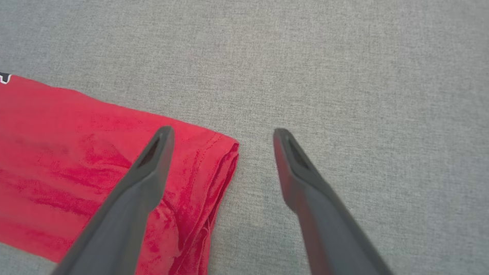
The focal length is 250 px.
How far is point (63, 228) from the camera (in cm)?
18.4
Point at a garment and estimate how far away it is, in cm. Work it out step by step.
Location: (12, 151)
Edges: (19, 248), (71, 90)
Span in the image = √((71 - 19)² + (248 - 90)²) = 166 px
Real span ≈ 13.1 cm
Distance from the camera = focal length × real span / span in the image = 250 × 13.1 / 166 = 19.7 cm
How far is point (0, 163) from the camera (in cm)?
20.6
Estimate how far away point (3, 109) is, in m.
0.219
